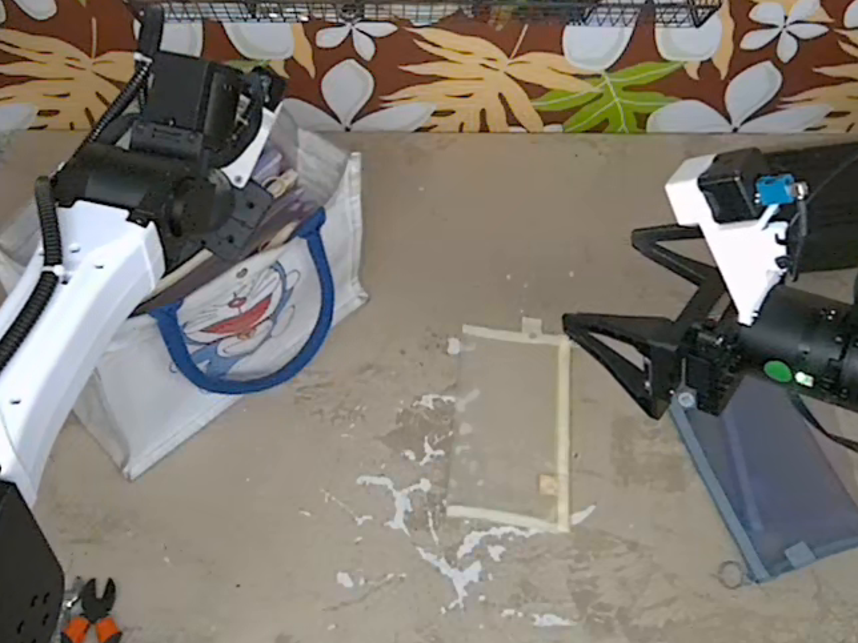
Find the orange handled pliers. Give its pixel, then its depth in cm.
(95, 601), 87.2 cm
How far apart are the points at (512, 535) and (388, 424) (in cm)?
16.5
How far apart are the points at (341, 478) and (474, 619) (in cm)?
18.2
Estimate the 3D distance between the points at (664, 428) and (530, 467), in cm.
14.4
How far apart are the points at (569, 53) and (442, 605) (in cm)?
64.6
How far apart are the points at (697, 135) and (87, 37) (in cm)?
76.8
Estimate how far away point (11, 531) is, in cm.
44.8
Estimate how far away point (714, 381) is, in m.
0.55
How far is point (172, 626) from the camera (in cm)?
86.1
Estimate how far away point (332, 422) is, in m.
0.98
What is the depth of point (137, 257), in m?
0.57
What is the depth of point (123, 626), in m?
0.86
